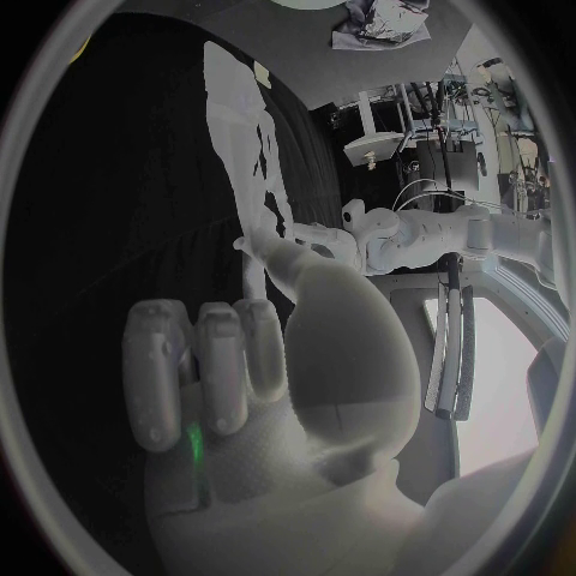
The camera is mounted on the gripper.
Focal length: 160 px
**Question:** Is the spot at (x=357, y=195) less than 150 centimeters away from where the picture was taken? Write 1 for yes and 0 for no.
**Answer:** 0

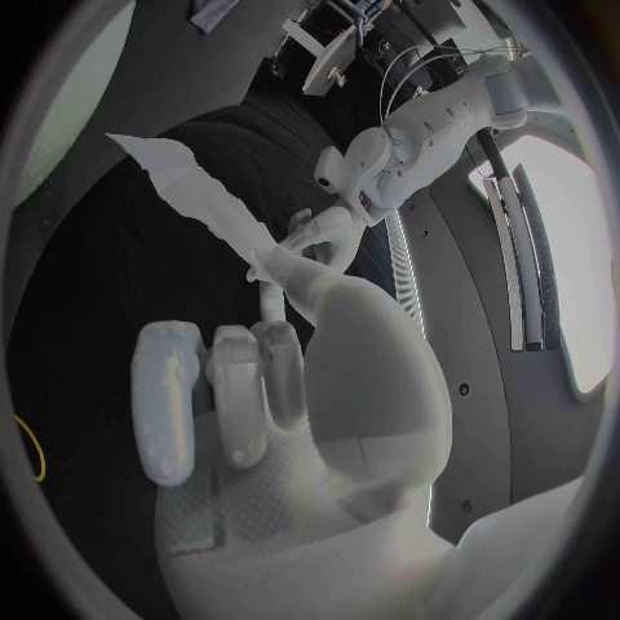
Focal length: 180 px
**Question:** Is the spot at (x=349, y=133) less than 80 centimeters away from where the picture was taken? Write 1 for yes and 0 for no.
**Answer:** 0

